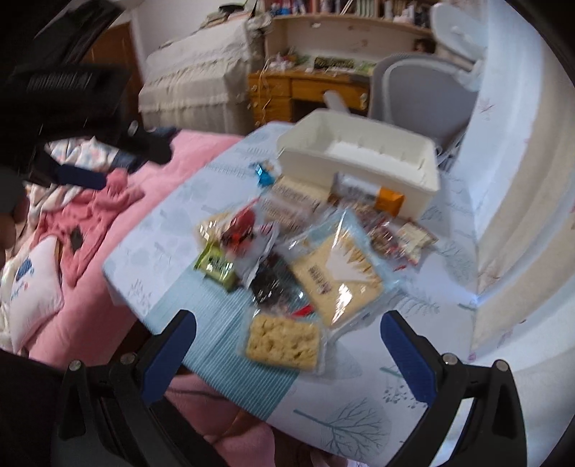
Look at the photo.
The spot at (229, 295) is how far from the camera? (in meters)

0.309 meters.

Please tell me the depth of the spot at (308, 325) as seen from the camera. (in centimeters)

25.1 centimeters.

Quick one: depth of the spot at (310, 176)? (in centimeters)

41.7 centimeters.

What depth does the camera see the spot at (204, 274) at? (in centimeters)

33.3 centimeters.

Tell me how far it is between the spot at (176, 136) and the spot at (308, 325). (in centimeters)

122.0 centimeters.

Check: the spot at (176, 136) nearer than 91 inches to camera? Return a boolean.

True

